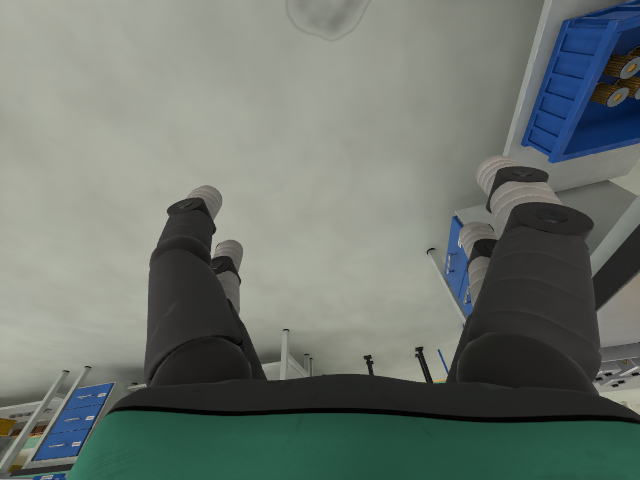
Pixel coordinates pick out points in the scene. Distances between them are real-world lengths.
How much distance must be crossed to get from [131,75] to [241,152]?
43.4 cm

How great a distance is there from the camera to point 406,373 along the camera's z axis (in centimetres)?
334.5

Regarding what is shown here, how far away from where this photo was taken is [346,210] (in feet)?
4.30

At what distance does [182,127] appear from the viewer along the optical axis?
97.3cm

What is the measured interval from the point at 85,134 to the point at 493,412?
4.714 feet

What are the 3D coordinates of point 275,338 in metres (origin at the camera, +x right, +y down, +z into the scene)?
(-0.444, 0.982, 2.356)

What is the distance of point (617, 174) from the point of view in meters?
0.96

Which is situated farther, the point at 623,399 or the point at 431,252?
the point at 623,399

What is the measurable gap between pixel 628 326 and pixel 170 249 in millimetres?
852

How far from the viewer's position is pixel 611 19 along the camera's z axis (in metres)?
0.54

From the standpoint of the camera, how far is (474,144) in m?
1.09

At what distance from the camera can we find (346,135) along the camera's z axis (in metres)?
1.03

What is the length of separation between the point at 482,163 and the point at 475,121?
118.5 cm

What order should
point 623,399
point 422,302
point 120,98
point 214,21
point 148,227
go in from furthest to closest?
point 623,399 > point 422,302 > point 148,227 > point 120,98 > point 214,21

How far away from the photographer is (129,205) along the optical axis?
1.21m

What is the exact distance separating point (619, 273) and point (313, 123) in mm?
963

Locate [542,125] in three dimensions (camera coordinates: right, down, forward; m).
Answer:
(0.714, -0.367, 0.758)

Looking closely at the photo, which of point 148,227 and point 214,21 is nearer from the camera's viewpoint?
point 214,21

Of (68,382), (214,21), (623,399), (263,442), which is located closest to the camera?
(263,442)

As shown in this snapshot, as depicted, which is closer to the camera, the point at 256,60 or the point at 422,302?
the point at 256,60

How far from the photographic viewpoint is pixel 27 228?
1278 millimetres

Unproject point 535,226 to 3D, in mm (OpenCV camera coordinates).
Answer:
(58, -4, 64)

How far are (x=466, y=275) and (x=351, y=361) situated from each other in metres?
2.27
